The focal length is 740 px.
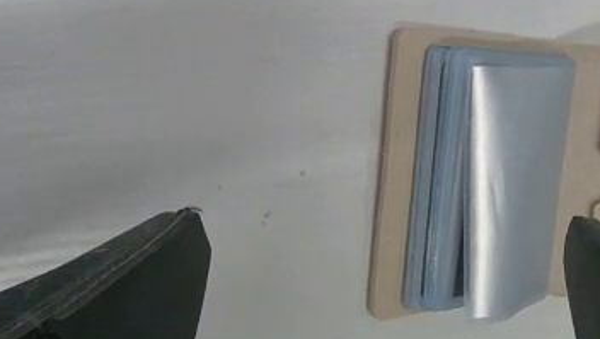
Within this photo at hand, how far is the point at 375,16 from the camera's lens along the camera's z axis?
24.4 cm

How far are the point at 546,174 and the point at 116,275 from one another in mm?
212

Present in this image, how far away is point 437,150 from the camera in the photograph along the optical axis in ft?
0.860

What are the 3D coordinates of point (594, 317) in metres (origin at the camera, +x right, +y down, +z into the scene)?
(0.049, 0.025, 0.119)

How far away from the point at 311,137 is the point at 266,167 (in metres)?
0.018

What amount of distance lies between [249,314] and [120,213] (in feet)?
0.179

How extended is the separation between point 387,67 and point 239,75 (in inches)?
2.10

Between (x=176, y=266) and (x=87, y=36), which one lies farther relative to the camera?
(x=87, y=36)

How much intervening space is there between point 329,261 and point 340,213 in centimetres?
1.7

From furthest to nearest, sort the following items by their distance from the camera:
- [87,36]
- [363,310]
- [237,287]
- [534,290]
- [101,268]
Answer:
[534,290] → [363,310] → [237,287] → [87,36] → [101,268]

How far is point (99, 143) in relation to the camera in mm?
213

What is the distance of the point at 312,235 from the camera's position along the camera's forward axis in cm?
24.9

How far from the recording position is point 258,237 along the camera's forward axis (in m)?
0.240

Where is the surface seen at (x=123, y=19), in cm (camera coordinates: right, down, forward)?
(-4.7, -4.1, 20.9)

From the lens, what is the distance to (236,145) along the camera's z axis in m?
0.231

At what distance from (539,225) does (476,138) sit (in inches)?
1.96

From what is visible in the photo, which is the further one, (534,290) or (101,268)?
(534,290)

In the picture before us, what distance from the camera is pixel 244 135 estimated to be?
0.760 feet

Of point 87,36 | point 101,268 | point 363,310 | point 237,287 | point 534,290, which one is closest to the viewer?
point 101,268

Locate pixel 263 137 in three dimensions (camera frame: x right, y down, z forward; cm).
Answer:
(-1.1, -1.0, 23.4)

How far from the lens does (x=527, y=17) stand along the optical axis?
0.273m

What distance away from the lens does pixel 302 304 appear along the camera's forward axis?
0.252 metres
